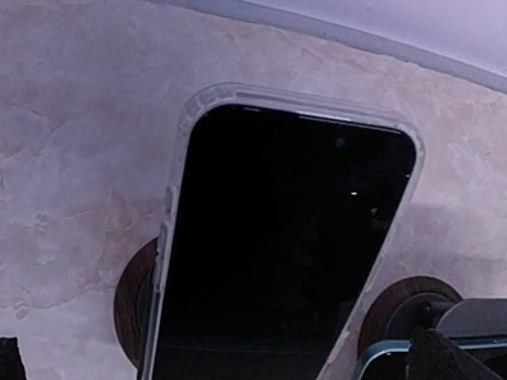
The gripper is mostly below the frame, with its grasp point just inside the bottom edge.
The TCP must translate sideways to align with the glossy black phone near (291, 197), by 0.022 m right.
For the fingertips to be even with the glossy black phone near (291, 197), the arm must advance 0.047 m.
